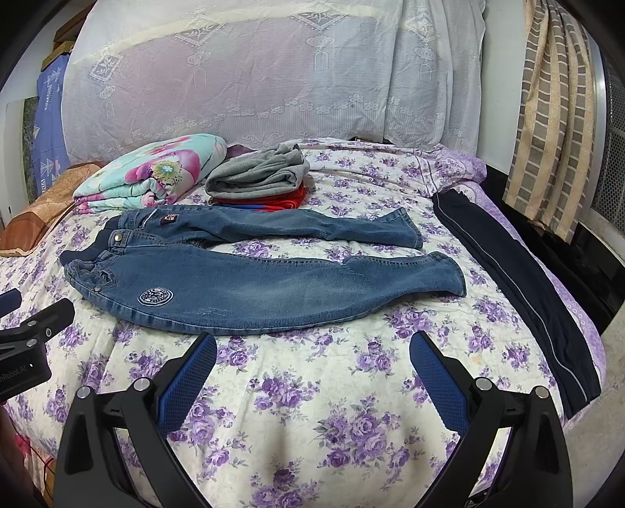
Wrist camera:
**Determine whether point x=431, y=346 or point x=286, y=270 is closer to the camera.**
Point x=431, y=346.

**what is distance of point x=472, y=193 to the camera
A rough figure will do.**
0.68 m.

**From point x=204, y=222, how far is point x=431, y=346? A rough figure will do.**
0.41 m.

